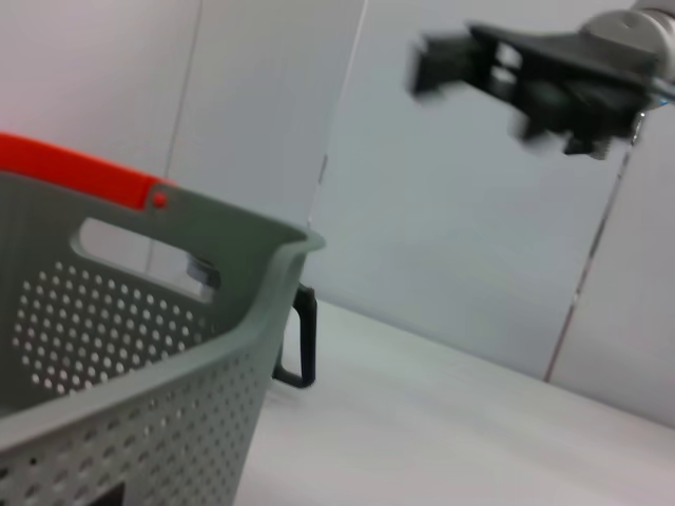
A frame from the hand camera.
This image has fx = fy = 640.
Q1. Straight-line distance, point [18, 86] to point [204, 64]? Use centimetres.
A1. 20.0 cm.

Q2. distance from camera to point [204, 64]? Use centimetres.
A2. 59.3 cm.

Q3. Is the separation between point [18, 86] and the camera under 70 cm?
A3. Yep.

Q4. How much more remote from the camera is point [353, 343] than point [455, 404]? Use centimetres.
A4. 10.5 cm.

